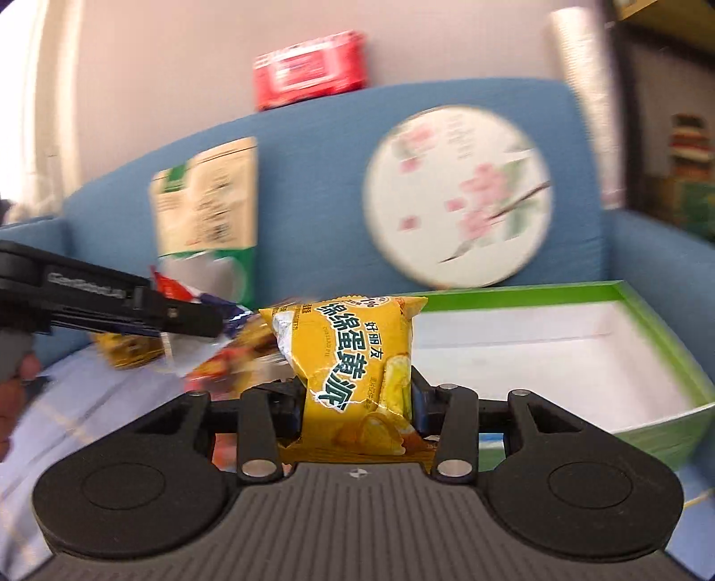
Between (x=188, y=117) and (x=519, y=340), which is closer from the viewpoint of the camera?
(x=519, y=340)

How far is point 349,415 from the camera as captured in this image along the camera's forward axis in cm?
9.7

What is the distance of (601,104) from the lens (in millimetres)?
308

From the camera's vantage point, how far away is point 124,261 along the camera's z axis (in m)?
0.499

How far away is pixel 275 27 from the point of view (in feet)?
1.374

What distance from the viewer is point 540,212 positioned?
30.9 centimetres

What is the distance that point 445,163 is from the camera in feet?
1.077

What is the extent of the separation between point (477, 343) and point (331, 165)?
27.6 centimetres

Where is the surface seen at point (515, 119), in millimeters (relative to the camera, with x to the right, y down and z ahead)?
(186, -208, 334)

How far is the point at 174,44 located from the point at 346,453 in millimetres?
759

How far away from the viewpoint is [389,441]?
97mm

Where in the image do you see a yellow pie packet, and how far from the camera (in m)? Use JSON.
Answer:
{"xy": [353, 352], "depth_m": 0.108}

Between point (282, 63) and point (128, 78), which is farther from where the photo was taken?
point (128, 78)

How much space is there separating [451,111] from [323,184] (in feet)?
0.584

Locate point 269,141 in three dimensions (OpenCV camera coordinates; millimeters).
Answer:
(-127, -209, 420)

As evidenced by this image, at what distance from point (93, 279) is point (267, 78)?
0.442 meters

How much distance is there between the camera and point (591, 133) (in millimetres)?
322

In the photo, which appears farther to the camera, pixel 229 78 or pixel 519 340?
pixel 229 78
